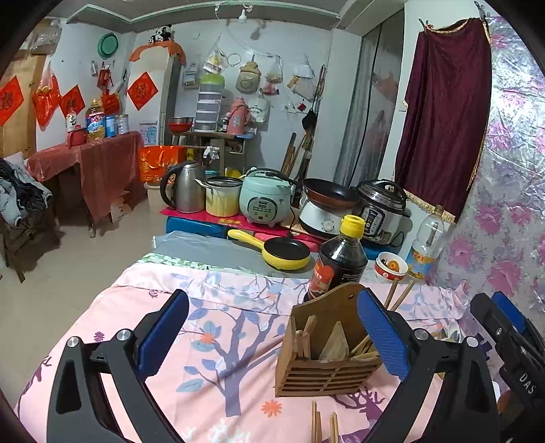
distance from camera to pixel [410, 195]? (in centimetres)
=> Depth: 84.6 centimeters.
At what distance from the camera does pixel [425, 368] appear? (in centimetres)
=> Around 4.6 centimeters.
Could you estimate how far pixel [443, 243] is from the camera? (in centimetres)
=> About 58.3 centimeters.
Depth to pixel [235, 171], please. (in centimetres)
=> It's 204.0 centimeters away.
Say how much deeper pixel [149, 106] sits than pixel [415, 94]. (in centimetres)
=> The gap is 91.4 centimeters.
